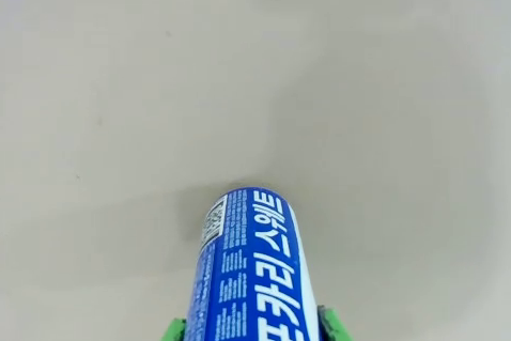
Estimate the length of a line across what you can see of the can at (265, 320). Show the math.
Real size ~ 4.4 cm
Edges: (186, 323), (317, 319)
Size in pixels = sqrt((317 - 186)**2 + (323 - 319)**2) = 131 px
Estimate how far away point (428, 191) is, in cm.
22.7
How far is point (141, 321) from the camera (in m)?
0.263
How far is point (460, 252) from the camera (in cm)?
24.9
